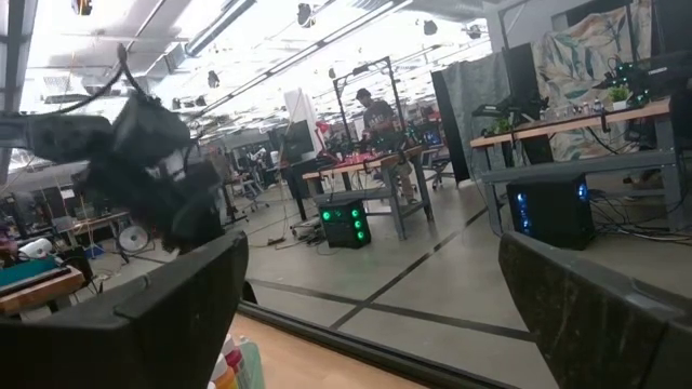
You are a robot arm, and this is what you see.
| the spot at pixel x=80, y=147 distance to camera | 0.42 m |
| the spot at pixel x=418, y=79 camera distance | 4.74 m |
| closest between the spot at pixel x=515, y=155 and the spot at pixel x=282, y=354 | the spot at pixel x=282, y=354 |
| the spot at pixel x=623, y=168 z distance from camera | 2.23 m |
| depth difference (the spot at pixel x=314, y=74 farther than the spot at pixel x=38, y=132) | 4.48 m |
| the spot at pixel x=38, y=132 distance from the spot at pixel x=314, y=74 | 4.76 m |
